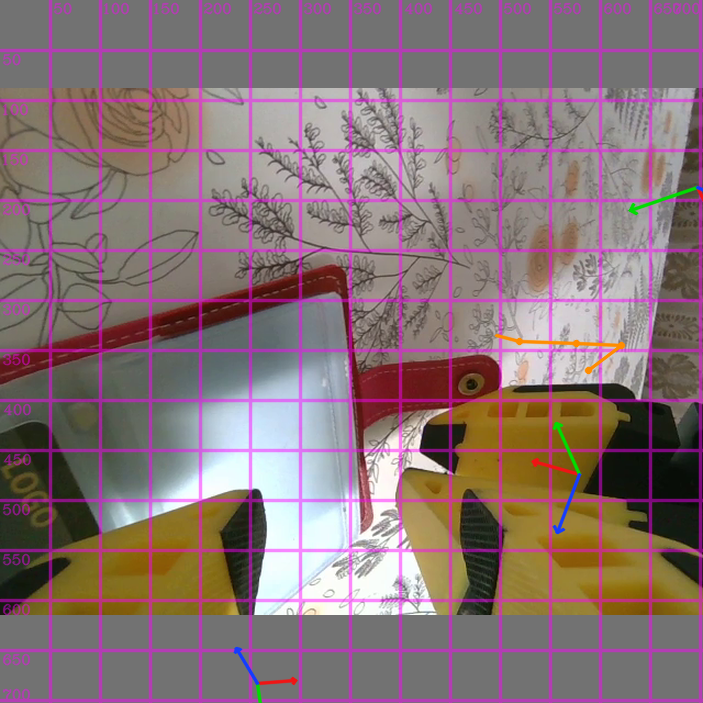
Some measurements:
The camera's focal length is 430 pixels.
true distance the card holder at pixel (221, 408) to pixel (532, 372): 21.5 cm
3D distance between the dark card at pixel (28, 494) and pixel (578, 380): 35.4 cm
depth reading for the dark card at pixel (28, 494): 8.2 cm
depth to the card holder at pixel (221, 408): 10.9 cm
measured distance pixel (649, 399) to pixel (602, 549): 64.0 cm
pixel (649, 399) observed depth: 58.8 cm
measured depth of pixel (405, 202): 15.3 cm
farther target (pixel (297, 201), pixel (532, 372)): pixel (532, 372)
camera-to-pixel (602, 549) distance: 6.7 cm
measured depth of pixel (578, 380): 34.1 cm
